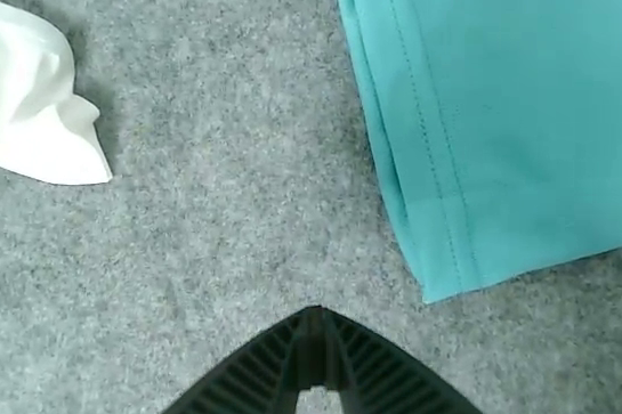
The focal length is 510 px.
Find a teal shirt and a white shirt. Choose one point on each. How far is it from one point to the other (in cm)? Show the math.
Teal shirt: pixel (538, 108), depth ≈ 16.9 cm
White shirt: pixel (41, 108), depth ≈ 16.5 cm
Offset across the image ≈ 16.0 cm
Depth offset = 16.9 - 16.5 = 0.4 cm
Total distance = √(offset across the image² + depth offset²) = √(16.0² + 0.4²) = 16.0 cm
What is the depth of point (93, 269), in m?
0.194
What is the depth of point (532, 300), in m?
0.182
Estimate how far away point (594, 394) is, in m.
0.184
